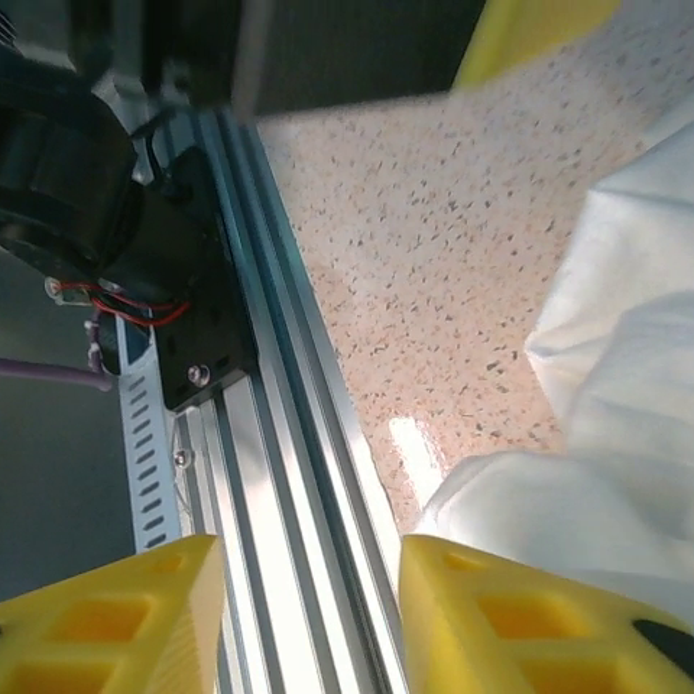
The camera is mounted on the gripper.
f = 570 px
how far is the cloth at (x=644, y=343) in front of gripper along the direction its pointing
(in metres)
Around 0.079 metres to go.

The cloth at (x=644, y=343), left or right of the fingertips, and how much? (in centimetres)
Looks like 9.7 centimetres to the right.

